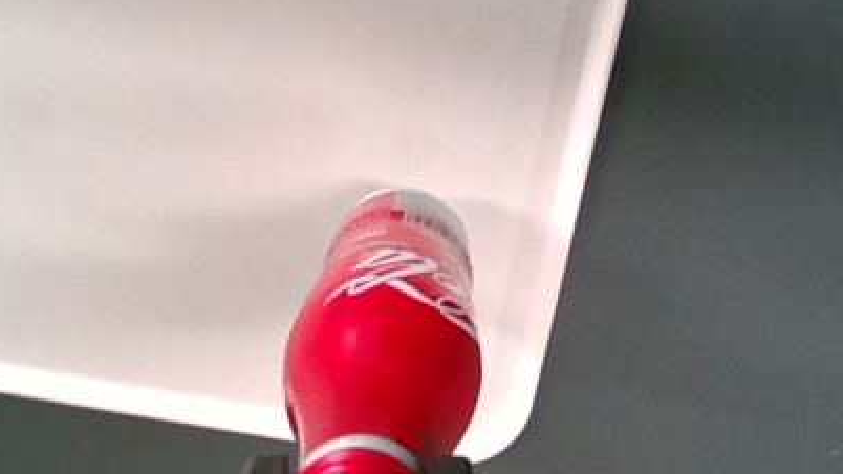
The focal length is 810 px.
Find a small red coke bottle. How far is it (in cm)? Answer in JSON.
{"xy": [382, 355], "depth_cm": 17.0}
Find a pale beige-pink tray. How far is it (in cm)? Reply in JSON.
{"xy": [34, 74], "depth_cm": 32.5}
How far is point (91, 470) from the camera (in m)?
0.365
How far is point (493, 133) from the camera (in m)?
0.337
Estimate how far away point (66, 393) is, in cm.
35.5
